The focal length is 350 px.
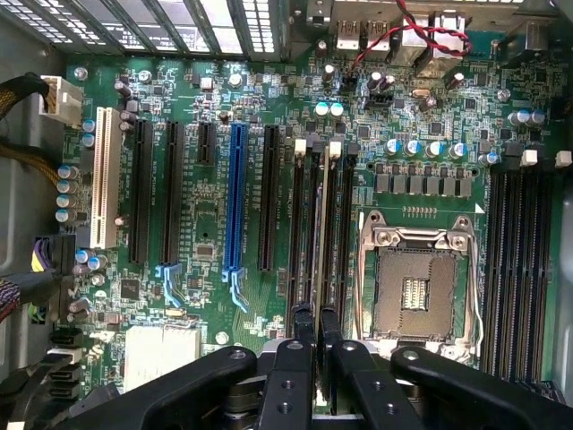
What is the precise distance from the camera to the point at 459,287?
0.221 m

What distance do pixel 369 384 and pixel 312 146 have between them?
0.144 metres

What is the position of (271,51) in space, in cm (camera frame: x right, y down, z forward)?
(-0.8, -10.0, 20.9)

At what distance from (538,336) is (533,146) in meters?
0.119

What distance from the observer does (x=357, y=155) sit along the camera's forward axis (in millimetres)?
203

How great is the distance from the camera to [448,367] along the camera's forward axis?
9.6 cm

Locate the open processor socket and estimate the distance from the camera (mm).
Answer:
(415, 278), 221 mm

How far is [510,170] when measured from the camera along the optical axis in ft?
0.673

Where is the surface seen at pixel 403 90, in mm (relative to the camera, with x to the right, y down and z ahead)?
(74, -82, 222)

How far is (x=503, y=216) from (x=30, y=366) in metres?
0.313

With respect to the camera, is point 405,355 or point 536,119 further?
point 536,119

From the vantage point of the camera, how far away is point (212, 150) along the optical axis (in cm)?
21.6

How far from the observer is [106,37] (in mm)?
202

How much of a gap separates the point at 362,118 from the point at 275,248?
0.099 metres

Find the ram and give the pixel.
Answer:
[318,242]

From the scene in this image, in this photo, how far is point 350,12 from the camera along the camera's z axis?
0.197 metres

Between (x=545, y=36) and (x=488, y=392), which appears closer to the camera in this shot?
(x=488, y=392)

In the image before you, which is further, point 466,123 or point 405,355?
point 466,123

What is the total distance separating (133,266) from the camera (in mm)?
226
